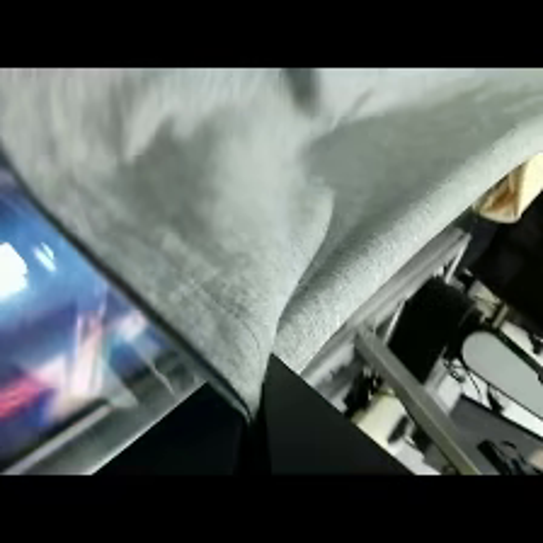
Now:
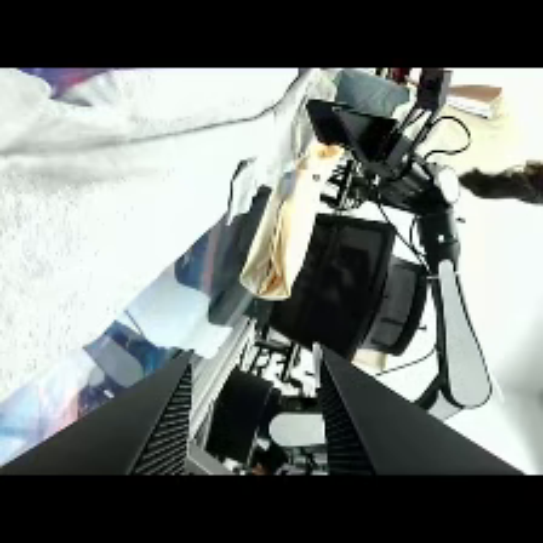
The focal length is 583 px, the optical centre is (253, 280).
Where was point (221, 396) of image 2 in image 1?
[414, 299]
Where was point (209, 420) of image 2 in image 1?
[395, 318]
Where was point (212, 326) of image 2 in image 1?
[424, 209]
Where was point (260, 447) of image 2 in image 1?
[445, 365]
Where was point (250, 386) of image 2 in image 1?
[449, 296]
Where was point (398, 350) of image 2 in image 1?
out of view
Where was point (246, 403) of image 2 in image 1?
[440, 312]
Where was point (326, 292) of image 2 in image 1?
out of view
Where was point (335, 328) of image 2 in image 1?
out of view
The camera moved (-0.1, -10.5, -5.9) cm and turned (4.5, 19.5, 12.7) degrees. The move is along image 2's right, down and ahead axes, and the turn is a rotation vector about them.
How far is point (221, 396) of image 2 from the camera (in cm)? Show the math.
In image 1: (414, 299)
Lens distortion: small
With the camera's turn undone = (414, 299) rotated by (-4.5, -19.5, -12.7) degrees = (219, 330)
Shift in y = 330 − 396 = -66 px
Pixels from centre = 330 − 280 = 50 px
Depth = (focal length × move down − pixels from centre × move ahead) / shift = (583 × (-10.5) − 50 × (-5.9)) / (-66) = (-6121.5 − (-295)) / (-66) = -5826.5 / (-66) = 88.3 cm
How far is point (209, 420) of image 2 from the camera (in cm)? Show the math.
In image 1: (395, 318)
Lens distortion: small
With the camera's turn undone = (395, 318) rotated by (-4.5, -19.5, -12.7) degrees = (205, 353)
Shift in y = 353 − 420 = -67 px
Pixels from centre = 353 − 280 = 73 px
Depth = (focal length × move down − pixels from centre × move ahead) / shift = (583 × (-10.5) − 73 × (-5.9)) / (-67) = (-6121.5 − (-430.7)) / (-67) = -5690.8 / (-67) = 84.9 cm
